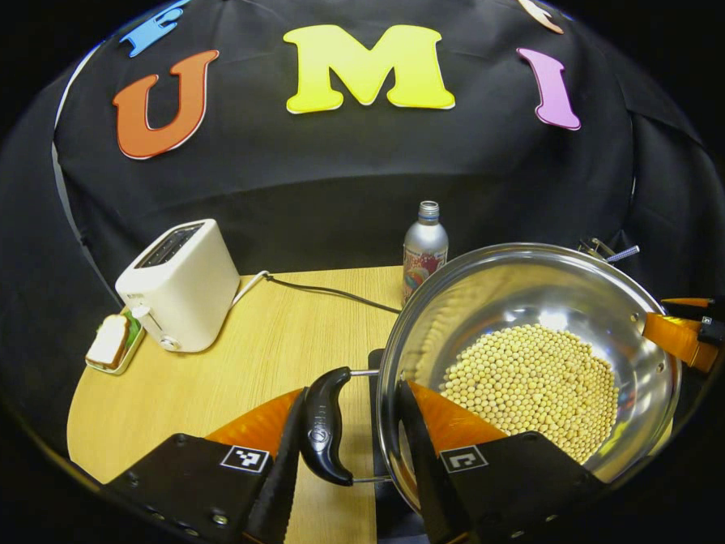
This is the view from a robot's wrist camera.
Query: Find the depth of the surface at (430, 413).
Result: The camera is 10.4 cm from the surface at (430, 413).
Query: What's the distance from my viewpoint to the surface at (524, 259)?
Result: Close to 21.8 cm.
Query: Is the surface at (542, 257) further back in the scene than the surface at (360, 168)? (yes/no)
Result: no
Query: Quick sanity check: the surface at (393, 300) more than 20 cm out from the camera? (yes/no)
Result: yes
